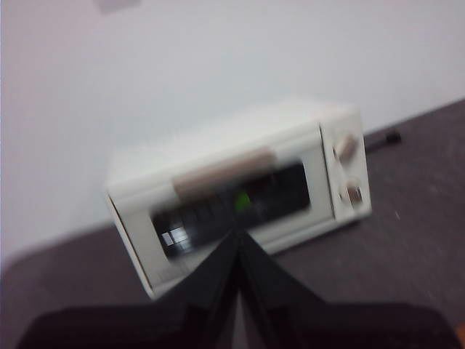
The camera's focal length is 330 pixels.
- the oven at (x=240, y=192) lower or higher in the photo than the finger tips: higher
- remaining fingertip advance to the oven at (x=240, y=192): 31.7 cm
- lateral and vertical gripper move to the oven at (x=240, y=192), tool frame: 0.2 cm right; 11.3 cm down
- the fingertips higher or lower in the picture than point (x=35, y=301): higher
